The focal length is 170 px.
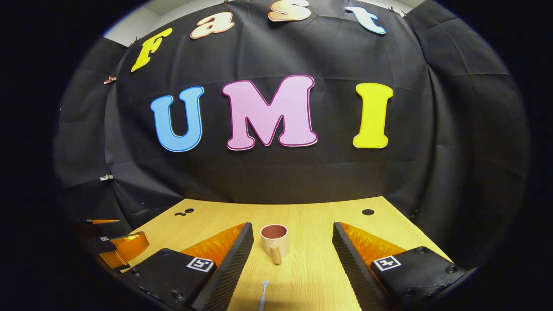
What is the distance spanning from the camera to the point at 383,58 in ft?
1.555

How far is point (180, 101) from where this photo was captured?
0.584 metres

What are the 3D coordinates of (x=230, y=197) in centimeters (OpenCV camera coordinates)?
(-23.3, 23.7, 76.4)

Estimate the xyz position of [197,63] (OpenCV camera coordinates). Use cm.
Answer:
(-35.7, -45.3, 53.8)

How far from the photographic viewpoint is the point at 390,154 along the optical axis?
57.8cm

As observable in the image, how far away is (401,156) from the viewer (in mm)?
573

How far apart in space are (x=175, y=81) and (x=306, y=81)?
0.586 meters

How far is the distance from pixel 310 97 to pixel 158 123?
693 millimetres

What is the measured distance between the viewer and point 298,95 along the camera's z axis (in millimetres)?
559

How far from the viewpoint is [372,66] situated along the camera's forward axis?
0.492 meters

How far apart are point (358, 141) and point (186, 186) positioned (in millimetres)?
871

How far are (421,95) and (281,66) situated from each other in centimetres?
67.3

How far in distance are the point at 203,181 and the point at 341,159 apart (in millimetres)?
654

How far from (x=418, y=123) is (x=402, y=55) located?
398 mm

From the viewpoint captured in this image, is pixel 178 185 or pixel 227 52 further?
pixel 178 185

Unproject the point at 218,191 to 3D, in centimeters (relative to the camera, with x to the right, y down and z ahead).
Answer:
(-29.5, 20.4, 76.4)

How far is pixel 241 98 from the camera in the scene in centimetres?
57.3

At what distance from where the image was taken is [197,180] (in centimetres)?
74.9

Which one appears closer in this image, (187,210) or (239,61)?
(239,61)

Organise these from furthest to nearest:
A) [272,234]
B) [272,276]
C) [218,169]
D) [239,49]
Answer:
[218,169], [239,49], [272,234], [272,276]

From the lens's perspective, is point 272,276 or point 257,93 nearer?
point 272,276

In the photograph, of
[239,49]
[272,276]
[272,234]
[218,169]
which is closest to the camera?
[272,276]

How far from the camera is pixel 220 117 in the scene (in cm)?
60.2
